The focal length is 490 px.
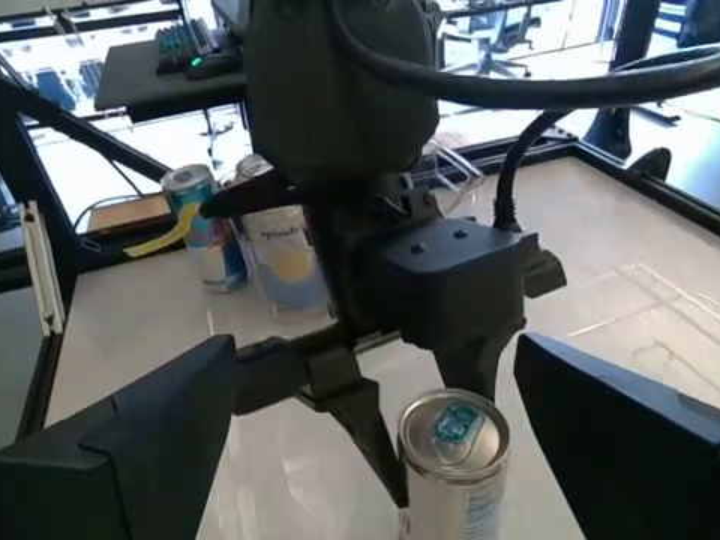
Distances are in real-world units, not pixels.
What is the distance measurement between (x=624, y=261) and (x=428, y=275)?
45.4cm

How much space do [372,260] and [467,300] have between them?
4.2 cm

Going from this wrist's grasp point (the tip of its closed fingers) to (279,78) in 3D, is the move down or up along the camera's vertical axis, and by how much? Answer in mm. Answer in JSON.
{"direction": "up", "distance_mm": 82}

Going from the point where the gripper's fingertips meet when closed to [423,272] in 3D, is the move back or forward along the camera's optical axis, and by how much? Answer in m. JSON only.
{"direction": "forward", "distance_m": 0.064}

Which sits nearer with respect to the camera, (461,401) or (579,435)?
(579,435)

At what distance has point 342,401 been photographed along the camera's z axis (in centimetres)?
21.6

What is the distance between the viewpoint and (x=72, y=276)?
0.576 metres

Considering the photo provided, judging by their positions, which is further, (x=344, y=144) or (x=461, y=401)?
(x=461, y=401)

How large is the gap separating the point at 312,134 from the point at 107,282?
50.5cm

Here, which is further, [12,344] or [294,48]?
[12,344]

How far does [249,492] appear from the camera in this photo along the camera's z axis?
1.155 feet

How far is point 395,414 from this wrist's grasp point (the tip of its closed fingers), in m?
0.307

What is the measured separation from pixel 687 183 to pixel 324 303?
8.464ft

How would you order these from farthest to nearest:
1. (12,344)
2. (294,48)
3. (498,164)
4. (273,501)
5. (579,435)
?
(498,164) > (12,344) > (273,501) > (294,48) > (579,435)

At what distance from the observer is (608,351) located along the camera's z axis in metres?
0.440

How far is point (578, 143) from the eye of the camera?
2.476ft

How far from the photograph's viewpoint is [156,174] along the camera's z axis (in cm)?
56.3

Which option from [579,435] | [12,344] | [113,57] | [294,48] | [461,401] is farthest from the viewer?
[113,57]

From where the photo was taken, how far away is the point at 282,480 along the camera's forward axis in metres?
0.358

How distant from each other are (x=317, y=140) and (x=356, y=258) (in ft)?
0.198

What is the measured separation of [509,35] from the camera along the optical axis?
3603mm

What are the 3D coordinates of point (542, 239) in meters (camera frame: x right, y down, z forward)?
(0.215, -0.036, 0.586)

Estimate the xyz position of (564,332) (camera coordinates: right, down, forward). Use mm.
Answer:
(191, 58, 462)

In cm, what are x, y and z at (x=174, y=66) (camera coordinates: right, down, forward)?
(-42.7, -46.8, 109.2)

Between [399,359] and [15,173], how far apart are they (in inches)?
18.11

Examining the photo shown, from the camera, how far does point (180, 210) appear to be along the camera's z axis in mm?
475

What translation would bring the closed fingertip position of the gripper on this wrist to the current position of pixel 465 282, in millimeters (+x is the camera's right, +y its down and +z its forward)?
(33, -14, 67)
